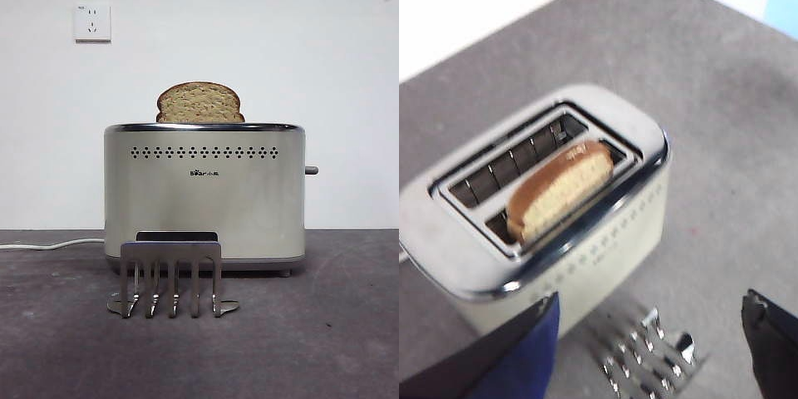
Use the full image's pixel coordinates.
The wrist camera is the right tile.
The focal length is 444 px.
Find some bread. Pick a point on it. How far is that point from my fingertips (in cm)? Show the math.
Where the fingertips would meet: at (652, 306), depth ≈ 13.3 cm
Bread: at (559, 188), depth ≈ 36.0 cm
Ahead = object depth - fingertip depth = 36.0 - 13.3 = 22.7 cm
Right of the fingertips ≈ -7.5 cm
Down from the fingertips ≈ -4.9 cm
Straight-line distance = √(ahead² + right² + down²) = √(22.7² + (-7.5)² + (-4.9)²) = 24.4 cm
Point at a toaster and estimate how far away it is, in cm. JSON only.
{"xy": [617, 246], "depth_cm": 44.6}
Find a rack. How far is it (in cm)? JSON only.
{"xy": [647, 373], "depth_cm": 49.2}
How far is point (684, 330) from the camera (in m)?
0.52
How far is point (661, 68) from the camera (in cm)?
78.4
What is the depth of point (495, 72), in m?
0.75
